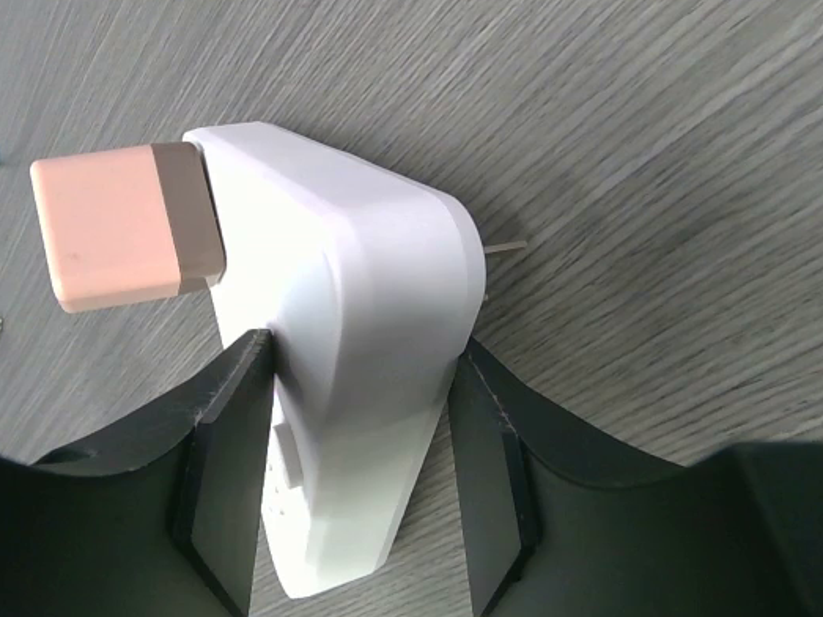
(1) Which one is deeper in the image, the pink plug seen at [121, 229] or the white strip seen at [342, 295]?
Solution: the pink plug
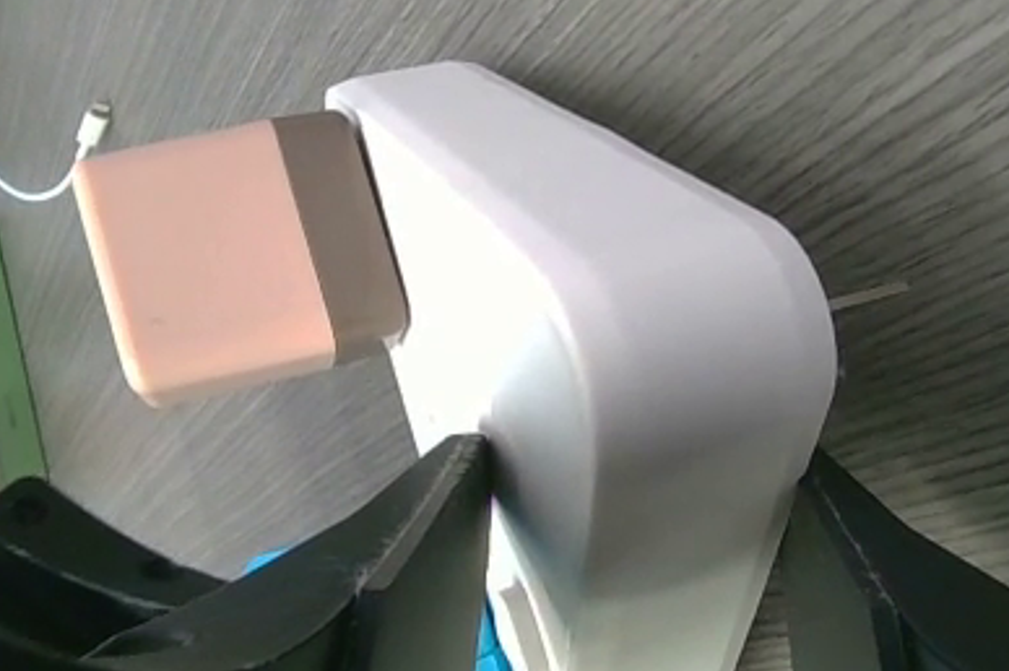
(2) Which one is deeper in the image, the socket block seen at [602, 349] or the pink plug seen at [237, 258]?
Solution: the pink plug
